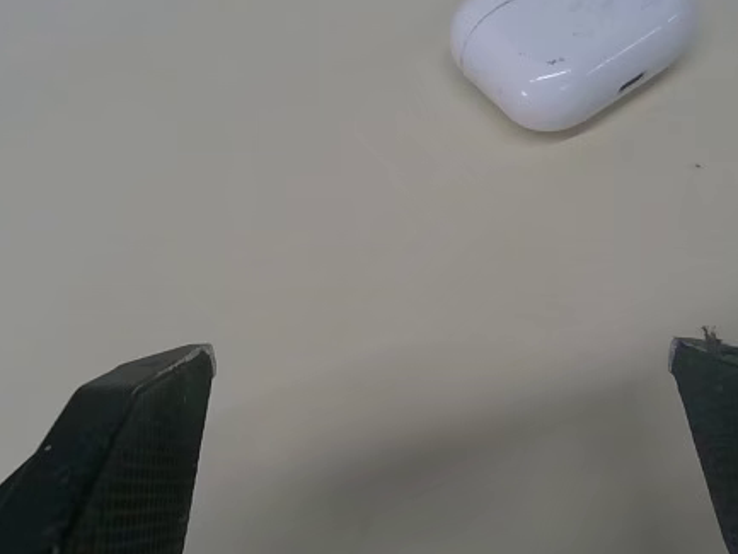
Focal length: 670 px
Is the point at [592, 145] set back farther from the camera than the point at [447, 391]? yes
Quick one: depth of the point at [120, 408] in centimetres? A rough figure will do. Approximately 7 centimeters.
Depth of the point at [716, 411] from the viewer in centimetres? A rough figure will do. Roughly 8 centimeters from the viewpoint.
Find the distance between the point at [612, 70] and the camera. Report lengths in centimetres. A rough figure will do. Its depth is about 14 centimeters.
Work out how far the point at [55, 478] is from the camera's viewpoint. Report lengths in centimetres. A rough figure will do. Looks like 6 centimeters.
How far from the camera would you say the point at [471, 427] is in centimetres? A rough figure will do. I'd say 12 centimeters.
